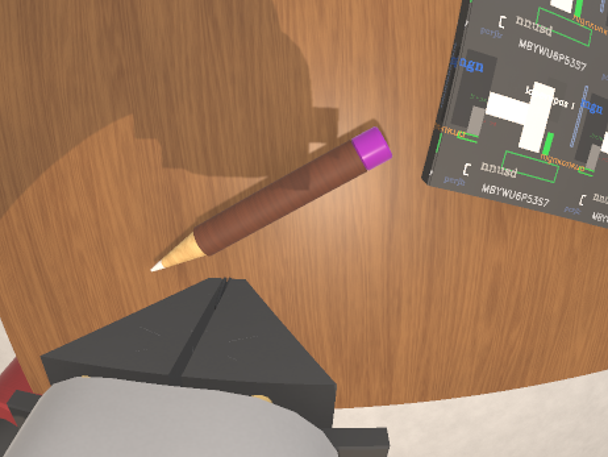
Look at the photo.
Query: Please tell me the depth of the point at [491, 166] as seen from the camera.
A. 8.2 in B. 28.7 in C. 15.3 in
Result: A.
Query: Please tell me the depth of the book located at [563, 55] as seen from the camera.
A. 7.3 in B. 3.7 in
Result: A.
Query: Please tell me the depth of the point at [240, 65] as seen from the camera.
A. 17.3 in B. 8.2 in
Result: B.
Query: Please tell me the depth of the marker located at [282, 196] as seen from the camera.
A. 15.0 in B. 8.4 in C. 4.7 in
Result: B.
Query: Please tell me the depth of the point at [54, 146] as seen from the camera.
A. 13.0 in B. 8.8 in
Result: B.
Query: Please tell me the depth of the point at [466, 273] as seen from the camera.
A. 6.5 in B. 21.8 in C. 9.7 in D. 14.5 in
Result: C.
